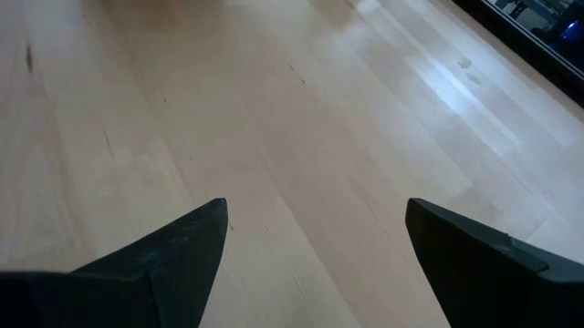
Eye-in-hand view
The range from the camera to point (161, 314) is 65 millimeters.
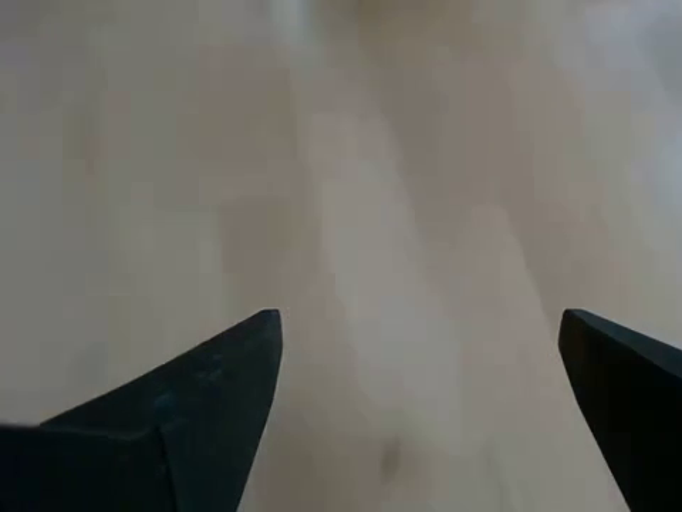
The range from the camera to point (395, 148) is 239 millimeters.
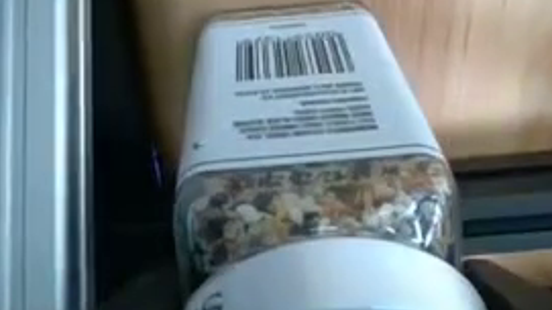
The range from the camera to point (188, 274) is 95 millimeters.
